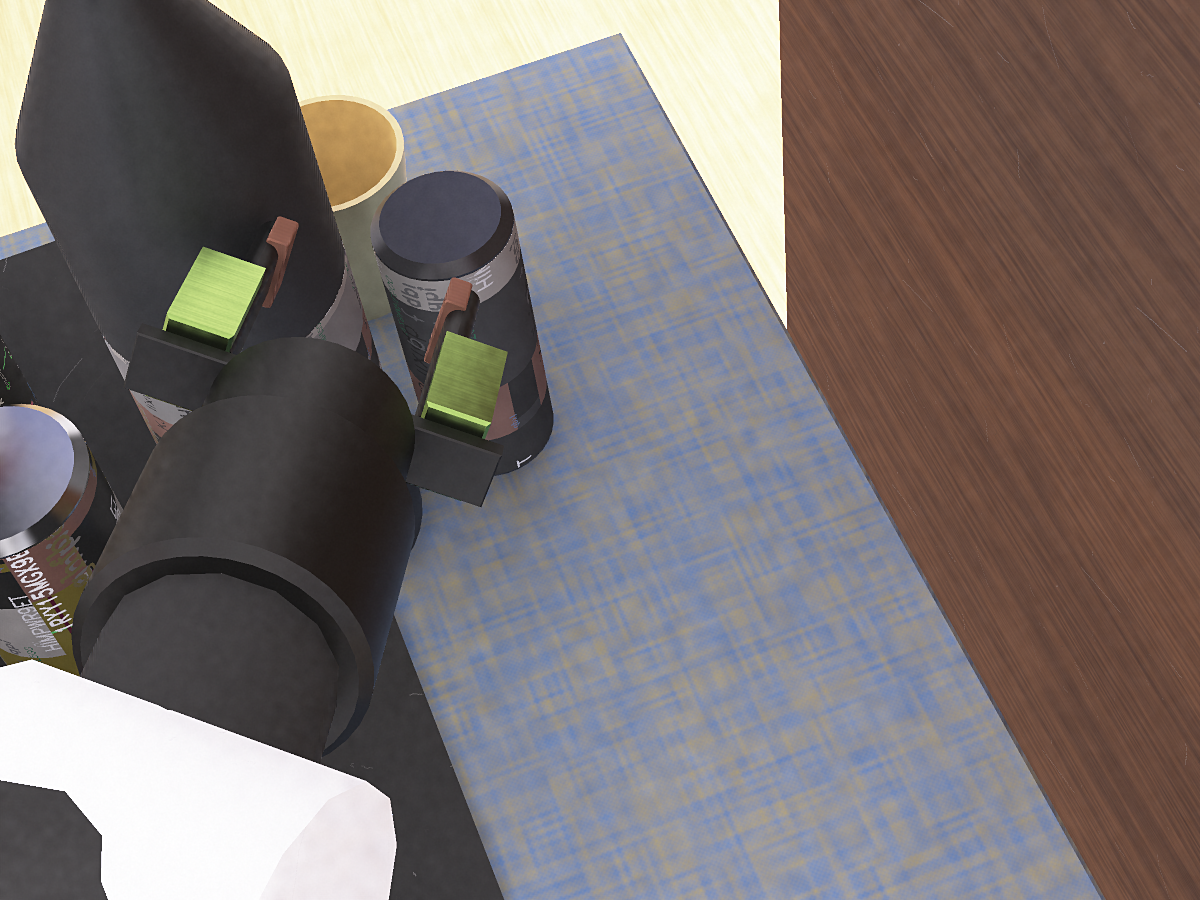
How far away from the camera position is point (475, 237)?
687mm

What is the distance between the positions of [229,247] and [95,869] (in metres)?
0.278

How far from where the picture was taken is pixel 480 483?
1.760 feet

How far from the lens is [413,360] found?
735 mm

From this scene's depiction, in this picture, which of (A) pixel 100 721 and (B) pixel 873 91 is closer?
(A) pixel 100 721

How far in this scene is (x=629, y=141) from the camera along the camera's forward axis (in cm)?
89.2

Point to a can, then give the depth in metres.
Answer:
(480,252), 0.684 metres

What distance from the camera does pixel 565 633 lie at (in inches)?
29.29

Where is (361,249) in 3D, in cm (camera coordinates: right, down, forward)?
(-10.0, -8.4, 79.9)

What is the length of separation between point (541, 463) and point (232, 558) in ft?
1.224

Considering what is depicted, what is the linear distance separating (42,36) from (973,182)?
401 millimetres

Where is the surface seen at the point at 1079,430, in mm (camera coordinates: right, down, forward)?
(196, -8, 780)

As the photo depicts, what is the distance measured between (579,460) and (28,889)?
470 mm

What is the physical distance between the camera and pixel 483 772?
2.340 feet

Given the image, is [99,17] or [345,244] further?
[345,244]

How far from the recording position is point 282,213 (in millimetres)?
596

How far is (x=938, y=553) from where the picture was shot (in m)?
1.039

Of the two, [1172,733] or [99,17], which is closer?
[99,17]
